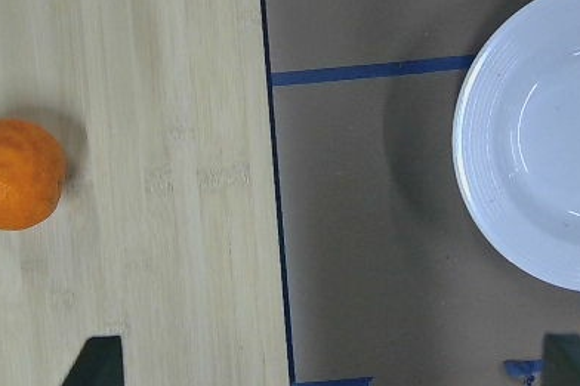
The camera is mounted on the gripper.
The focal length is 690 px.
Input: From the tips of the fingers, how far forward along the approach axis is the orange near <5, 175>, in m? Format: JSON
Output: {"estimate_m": 0.266}
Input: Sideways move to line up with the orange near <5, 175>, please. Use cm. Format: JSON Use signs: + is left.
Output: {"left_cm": 18.2}
